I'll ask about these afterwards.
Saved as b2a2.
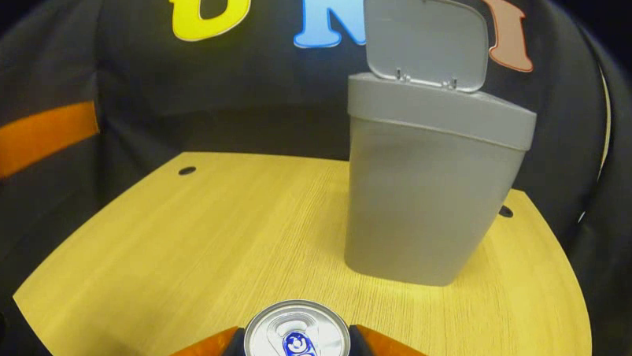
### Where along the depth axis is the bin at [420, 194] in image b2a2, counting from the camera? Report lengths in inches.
9.3 inches

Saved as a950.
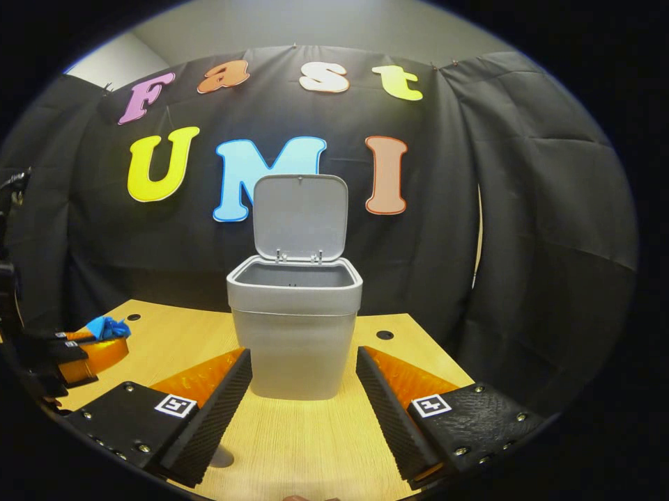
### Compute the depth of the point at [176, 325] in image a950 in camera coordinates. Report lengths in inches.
19.3 inches

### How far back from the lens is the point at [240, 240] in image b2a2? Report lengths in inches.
15.1 inches

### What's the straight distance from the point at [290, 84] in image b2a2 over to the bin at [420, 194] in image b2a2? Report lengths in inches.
18.4 inches

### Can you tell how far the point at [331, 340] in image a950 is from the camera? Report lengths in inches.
11.5 inches

